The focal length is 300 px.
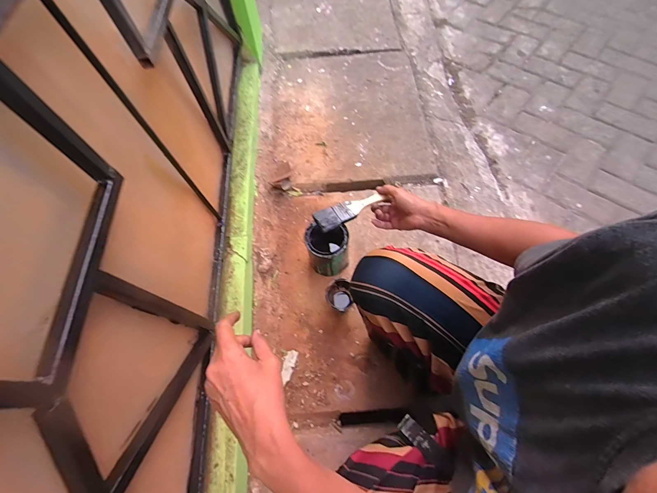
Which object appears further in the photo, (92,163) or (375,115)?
(375,115)

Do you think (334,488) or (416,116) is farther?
(416,116)

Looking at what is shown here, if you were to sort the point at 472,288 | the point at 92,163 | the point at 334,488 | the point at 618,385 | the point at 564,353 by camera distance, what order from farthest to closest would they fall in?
the point at 472,288 > the point at 92,163 > the point at 334,488 > the point at 564,353 > the point at 618,385

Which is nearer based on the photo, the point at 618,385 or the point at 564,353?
the point at 618,385

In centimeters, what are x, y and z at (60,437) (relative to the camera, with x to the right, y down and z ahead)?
(-23.2, 16.5, 26.3)

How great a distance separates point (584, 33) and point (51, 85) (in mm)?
1705

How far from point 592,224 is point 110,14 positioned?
115.4 cm

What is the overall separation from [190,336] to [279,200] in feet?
1.461

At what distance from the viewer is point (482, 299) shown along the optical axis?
0.437 meters

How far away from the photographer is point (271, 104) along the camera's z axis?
0.974m

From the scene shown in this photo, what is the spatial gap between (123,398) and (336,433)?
0.418 meters

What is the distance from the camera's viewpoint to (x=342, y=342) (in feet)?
2.291

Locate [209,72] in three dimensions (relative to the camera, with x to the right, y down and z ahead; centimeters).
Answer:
(-27.2, -39.8, 69.4)

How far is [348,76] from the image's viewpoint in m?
1.014

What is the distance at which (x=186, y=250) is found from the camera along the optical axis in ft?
1.771

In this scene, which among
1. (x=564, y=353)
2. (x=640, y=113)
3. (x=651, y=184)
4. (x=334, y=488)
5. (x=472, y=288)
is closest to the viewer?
(x=564, y=353)

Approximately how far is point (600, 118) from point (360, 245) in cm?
95.4

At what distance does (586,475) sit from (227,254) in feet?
2.211

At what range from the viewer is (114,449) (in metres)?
0.327

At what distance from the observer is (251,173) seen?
82.3 centimetres

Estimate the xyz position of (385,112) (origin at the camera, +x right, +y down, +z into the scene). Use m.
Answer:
(0.179, -0.423, 0.960)

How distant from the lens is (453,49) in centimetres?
118.9

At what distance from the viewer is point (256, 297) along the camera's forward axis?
0.738m
